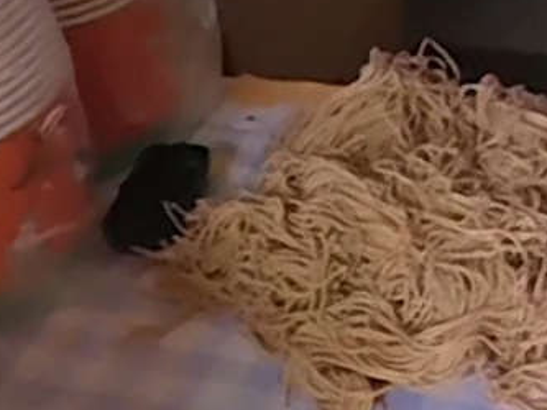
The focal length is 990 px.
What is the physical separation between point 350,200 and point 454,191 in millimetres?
69

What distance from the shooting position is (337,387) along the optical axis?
0.522 meters

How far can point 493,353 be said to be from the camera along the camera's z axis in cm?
52.5

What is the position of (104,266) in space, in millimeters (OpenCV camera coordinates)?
(-111, 41, 655)

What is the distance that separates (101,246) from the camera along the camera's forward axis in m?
0.657

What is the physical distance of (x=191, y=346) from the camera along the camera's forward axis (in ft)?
1.959

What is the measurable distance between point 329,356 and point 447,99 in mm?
249

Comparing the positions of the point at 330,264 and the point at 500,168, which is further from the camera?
the point at 500,168

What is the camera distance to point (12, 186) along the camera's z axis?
1.905 ft

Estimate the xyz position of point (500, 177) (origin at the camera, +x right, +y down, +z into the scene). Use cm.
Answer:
(14.5, -1.7, 62.9)

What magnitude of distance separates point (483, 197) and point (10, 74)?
281 mm

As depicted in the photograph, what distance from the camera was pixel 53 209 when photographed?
0.613 m

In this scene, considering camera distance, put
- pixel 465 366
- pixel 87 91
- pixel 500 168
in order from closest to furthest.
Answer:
1. pixel 465 366
2. pixel 500 168
3. pixel 87 91

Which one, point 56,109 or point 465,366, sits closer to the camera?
point 465,366

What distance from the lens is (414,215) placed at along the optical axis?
582 millimetres

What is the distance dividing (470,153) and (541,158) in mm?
48

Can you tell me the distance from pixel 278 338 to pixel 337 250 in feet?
0.201

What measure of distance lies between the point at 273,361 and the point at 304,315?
36 millimetres

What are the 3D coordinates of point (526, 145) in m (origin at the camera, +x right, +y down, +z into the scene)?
(0.166, -0.039, 0.644)

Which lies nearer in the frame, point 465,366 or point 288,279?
point 465,366

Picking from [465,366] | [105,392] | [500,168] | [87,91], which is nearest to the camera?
[465,366]

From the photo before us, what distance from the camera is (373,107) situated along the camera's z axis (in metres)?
0.666

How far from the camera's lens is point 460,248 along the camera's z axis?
558 mm
